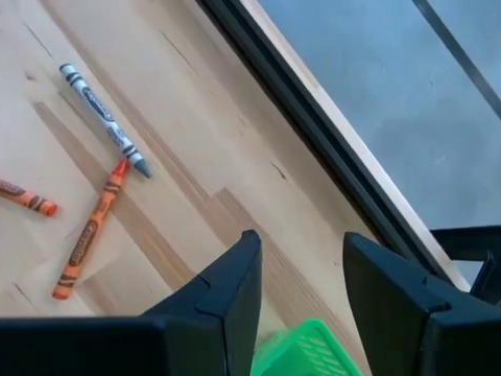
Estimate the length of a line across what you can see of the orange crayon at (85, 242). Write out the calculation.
Physical span ≈ 9.3 cm
Edge pixels: (58, 299), (126, 159)
Span in pixels = √((126 − 58)² + (299 − 159)²) = 156 px
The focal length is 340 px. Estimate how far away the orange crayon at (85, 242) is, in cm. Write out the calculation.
Depth = focal length × physical span ÷ span in pixels = 340 × 9.3 ÷ 156 = 20.3 cm
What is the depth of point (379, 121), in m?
1.336
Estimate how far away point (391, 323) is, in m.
0.072
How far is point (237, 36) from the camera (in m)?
0.256
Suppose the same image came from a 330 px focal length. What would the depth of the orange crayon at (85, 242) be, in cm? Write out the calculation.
Depth = focal length × physical span ÷ span in pixels = 330 × 9.3 ÷ 156 = 19.7 cm
